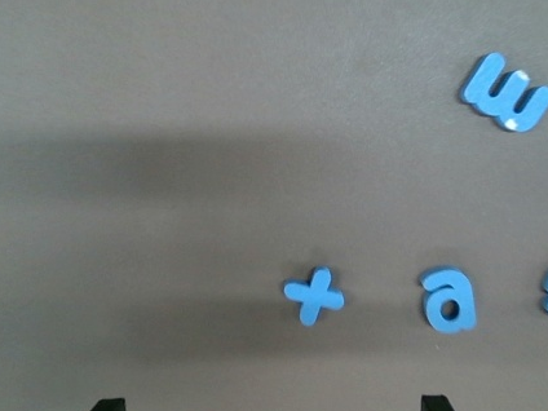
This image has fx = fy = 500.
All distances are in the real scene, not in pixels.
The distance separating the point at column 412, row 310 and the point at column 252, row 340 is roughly 3.3 inches.
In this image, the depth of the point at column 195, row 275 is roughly 9.9 inches.
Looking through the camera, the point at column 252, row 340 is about 10.1 inches away.
